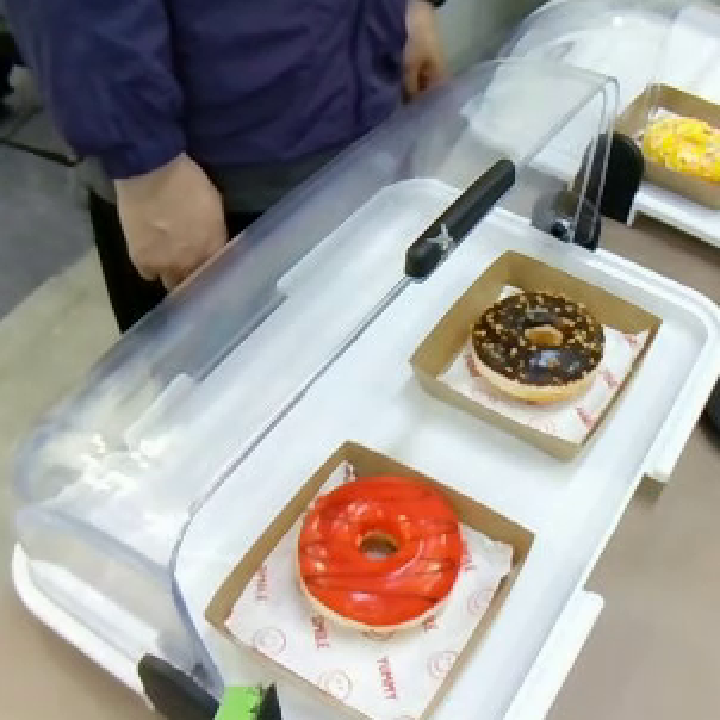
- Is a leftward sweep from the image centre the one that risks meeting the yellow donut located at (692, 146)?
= no
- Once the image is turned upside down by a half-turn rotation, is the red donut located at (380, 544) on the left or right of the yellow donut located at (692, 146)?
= right
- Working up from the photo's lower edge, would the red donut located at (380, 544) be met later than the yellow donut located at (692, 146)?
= no
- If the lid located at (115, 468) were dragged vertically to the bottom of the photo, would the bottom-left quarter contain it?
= yes
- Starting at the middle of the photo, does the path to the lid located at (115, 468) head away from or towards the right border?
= away from
